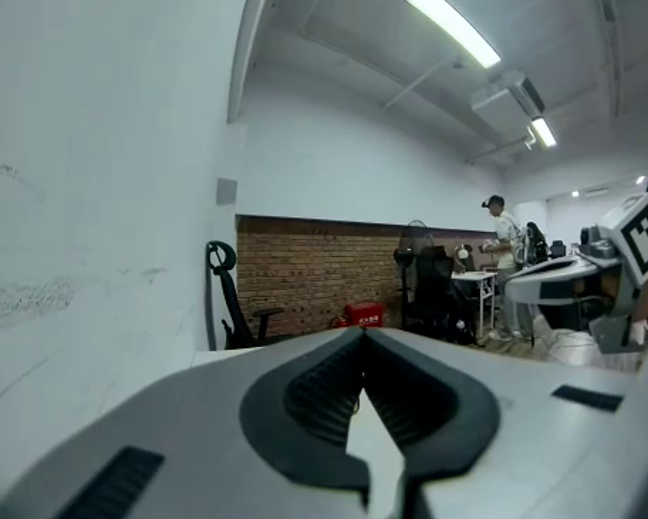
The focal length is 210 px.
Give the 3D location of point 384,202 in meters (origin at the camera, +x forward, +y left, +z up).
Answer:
(2.449, -0.722, 0.681)

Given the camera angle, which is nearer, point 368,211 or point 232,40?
point 232,40

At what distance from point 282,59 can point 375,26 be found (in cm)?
108.5

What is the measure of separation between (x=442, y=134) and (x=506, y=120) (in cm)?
123.5

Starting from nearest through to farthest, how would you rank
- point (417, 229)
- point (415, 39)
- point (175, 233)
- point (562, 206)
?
1. point (175, 233)
2. point (415, 39)
3. point (417, 229)
4. point (562, 206)

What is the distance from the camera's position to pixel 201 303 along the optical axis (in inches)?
37.86

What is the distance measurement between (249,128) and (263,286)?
1.49 meters

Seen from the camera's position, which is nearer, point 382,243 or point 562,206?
point 382,243

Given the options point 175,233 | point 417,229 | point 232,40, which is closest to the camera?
point 175,233

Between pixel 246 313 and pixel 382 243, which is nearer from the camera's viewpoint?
pixel 246 313

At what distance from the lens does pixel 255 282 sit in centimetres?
202.5

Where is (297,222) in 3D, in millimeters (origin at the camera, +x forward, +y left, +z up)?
(2168, 271, 369)

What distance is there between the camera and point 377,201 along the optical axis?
2.40 metres

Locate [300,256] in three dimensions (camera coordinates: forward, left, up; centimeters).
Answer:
(219.0, 23.7, 2.6)

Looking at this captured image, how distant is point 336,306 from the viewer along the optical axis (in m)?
2.36

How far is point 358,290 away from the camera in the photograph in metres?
2.48

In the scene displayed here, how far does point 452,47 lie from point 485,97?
747 mm

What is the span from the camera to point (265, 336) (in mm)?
1699

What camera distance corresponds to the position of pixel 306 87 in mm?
1973

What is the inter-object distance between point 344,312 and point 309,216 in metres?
1.12

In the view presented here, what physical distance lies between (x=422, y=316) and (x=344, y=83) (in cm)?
299.9

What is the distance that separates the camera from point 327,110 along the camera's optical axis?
2095 mm

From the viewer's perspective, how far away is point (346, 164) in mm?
2219
